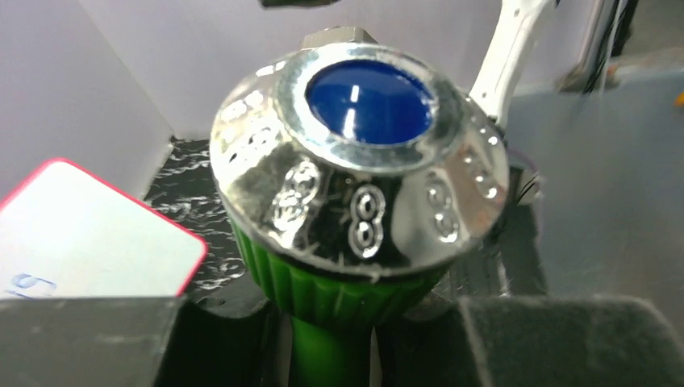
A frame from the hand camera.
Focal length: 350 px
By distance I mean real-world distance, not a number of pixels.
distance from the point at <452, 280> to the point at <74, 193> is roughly 0.622 m
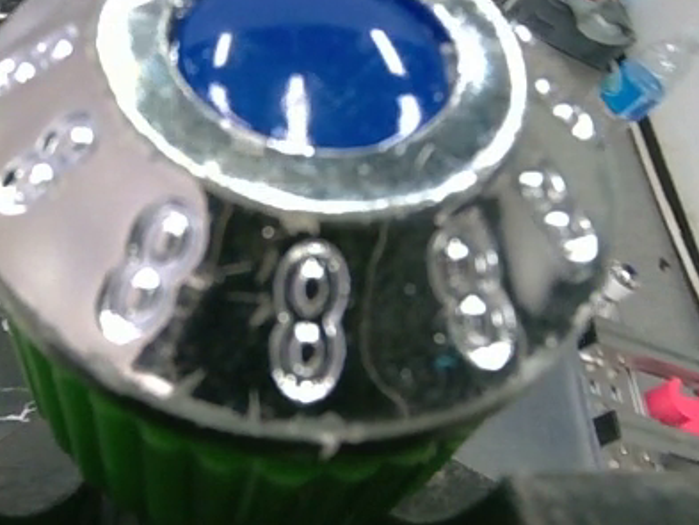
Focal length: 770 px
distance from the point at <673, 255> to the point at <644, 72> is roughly 1.926 m
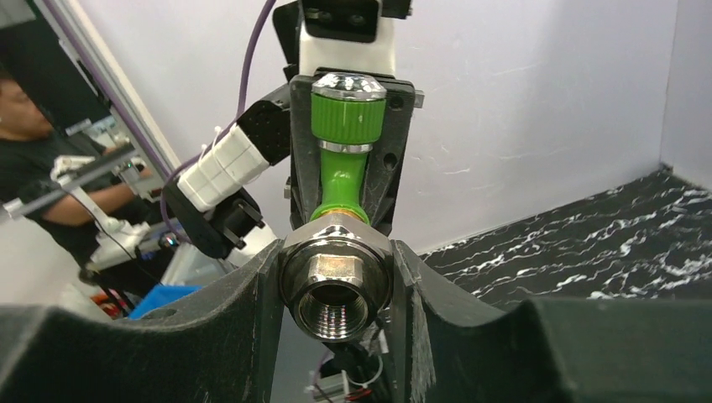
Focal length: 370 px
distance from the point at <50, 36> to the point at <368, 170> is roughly 0.805 m
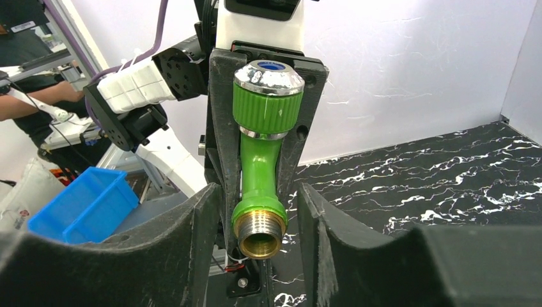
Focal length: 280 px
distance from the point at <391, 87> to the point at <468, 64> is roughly 0.202 m
